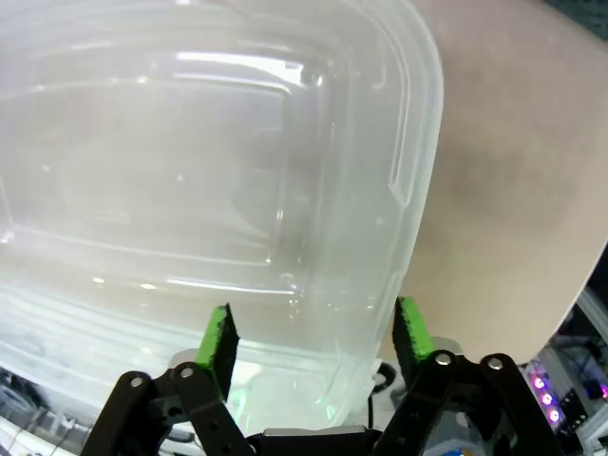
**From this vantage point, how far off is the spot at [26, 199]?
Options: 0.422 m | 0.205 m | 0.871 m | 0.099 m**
0.205 m

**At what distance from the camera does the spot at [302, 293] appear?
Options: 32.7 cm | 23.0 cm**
23.0 cm

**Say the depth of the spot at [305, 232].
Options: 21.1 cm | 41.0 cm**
21.1 cm

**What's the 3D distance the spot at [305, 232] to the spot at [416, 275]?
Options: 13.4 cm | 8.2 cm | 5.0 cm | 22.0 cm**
8.2 cm

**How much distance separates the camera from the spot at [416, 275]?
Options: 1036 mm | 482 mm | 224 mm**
224 mm

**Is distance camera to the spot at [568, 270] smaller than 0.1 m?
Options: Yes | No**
No

